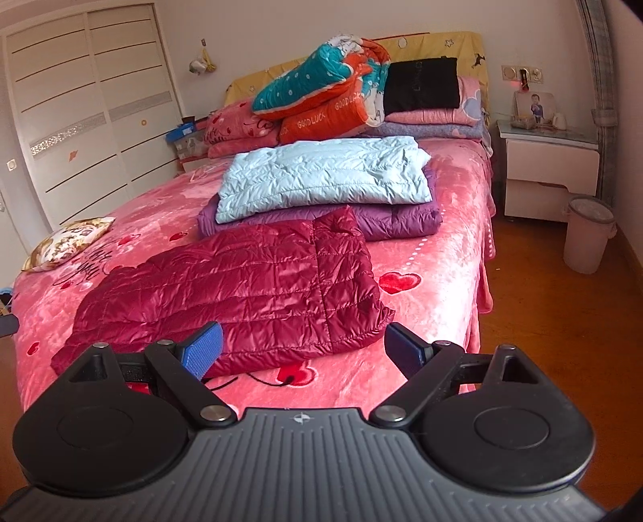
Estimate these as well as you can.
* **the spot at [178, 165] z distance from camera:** 2551 millimeters.
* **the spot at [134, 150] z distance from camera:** 2177 millimeters.
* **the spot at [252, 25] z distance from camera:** 1662 millimeters.
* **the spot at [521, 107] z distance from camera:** 1152 millimeters.
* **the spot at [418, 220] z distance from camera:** 492 millimeters.
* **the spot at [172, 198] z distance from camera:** 1216 millimeters.
